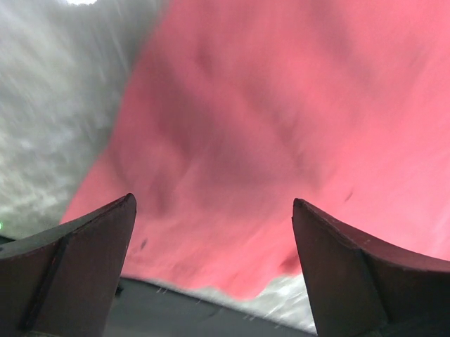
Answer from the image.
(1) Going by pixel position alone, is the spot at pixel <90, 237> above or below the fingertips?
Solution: Below
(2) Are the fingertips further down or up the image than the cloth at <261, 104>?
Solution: Down
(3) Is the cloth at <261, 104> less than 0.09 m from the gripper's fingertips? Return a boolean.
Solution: True
